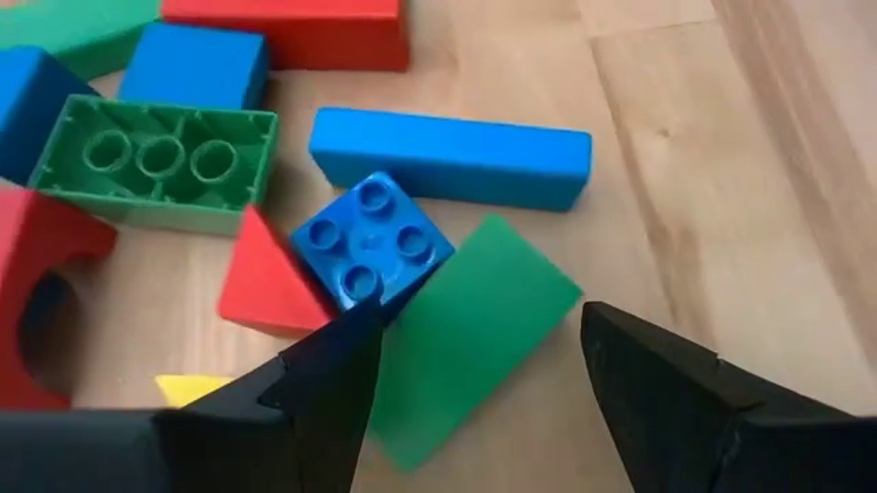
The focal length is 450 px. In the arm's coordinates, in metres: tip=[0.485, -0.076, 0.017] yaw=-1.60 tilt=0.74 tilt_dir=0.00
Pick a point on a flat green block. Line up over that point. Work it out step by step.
Flat green block: at (474, 337)
Where the gripper would land: (483, 328)
Gap right in the image ≈ -0.002 m
Gap up in the image ≈ -0.003 m
Image right, in the arm's axes = (cos(yaw), sin(yaw)) = (cos(-1.60), sin(-1.60)) = (-0.029, -1.000)
Image up, in the arm's axes = (-sin(yaw), cos(yaw)) = (1.000, -0.029)
Move = gap right × image right + gap up × image up = -0.002 × (-0.029, -1.000) + (-0.003) × (1.000, -0.029) = (-0.003, 0.002) m
Target = tip + move = (0.485, -0.076) + (-0.003, 0.002) = (0.482, -0.074) m
Length of the move = √((-0.003)² + 0.002²) = 0.004 m
Lined up before moving (within 0.02 m)? 0.004 < 0.02, so yes
